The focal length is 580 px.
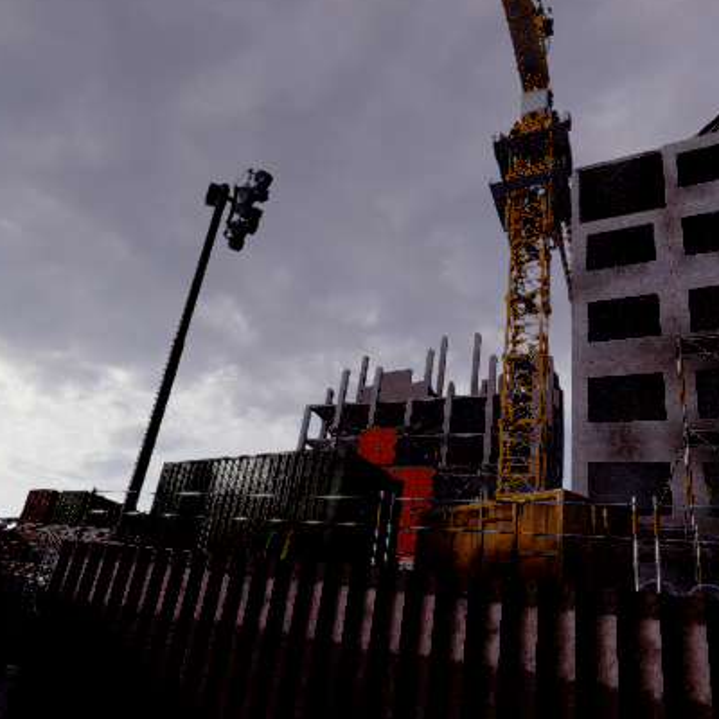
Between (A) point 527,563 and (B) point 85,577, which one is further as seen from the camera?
(B) point 85,577

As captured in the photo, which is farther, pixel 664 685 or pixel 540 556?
pixel 540 556

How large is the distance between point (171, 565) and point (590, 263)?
28.5m

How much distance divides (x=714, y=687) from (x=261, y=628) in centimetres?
662

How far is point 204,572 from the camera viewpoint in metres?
10.8

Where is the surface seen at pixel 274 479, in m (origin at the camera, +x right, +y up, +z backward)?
(-1.94, -2.73, -12.60)

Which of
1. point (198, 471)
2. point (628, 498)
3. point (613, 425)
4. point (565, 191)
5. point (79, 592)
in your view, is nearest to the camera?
point (79, 592)

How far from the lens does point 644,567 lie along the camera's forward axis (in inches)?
957

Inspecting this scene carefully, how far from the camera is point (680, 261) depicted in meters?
27.4

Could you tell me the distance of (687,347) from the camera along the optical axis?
79.9ft

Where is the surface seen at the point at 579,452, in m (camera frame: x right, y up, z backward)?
(9.26, -4.07, -24.73)

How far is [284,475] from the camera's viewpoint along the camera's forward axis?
41.0 ft

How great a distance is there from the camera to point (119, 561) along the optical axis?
11.6 metres

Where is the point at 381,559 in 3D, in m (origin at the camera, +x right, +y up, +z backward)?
(0.48, -4.49, -12.39)

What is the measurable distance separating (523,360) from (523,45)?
90.0 ft

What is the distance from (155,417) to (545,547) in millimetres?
9912

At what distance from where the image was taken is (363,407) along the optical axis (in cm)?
6133

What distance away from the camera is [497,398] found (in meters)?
55.2

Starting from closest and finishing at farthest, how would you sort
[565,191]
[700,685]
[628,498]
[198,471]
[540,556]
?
[700,685]
[540,556]
[198,471]
[628,498]
[565,191]

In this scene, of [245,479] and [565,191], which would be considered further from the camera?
[565,191]

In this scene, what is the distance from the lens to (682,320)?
2589cm

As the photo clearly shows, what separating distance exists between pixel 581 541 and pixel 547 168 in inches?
1716

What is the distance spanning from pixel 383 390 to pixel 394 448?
803 centimetres
